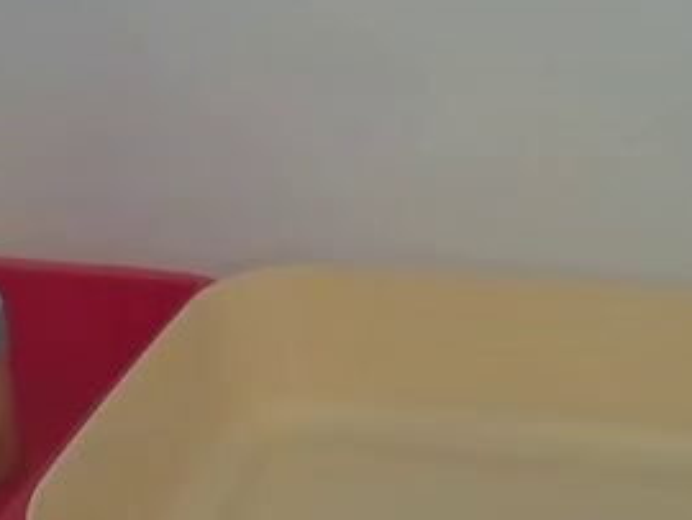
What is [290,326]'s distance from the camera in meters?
0.477

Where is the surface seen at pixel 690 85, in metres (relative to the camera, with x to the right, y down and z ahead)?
(0.153, -0.077, 0.458)

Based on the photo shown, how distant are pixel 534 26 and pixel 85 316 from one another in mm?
252

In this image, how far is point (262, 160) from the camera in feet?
1.714

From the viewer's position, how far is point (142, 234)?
55.2cm

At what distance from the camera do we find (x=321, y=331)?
1.572 ft

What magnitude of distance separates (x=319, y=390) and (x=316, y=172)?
11.2cm

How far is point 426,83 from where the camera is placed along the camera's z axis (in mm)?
488

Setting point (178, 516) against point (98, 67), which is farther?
point (98, 67)

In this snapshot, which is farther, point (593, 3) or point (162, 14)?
point (162, 14)

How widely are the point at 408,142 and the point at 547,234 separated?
0.268ft

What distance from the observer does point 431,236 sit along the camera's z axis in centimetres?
51.8

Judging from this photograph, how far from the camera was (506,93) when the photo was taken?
481 mm

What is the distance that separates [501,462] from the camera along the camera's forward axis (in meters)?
0.457

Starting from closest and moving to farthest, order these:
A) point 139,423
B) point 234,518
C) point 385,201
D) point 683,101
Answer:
point 139,423 < point 234,518 < point 683,101 < point 385,201

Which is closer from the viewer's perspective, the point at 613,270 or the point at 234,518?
the point at 234,518

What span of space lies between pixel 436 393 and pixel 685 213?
144 millimetres

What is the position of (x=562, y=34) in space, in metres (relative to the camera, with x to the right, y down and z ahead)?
(0.097, -0.101, 0.464)

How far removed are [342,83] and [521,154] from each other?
93 millimetres

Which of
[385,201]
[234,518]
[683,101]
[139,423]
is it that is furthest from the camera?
[385,201]

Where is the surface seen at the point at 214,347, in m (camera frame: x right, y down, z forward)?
(-0.059, 0.039, 0.446)

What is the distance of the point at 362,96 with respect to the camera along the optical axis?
0.498m

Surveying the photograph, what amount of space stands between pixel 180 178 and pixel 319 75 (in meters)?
0.095
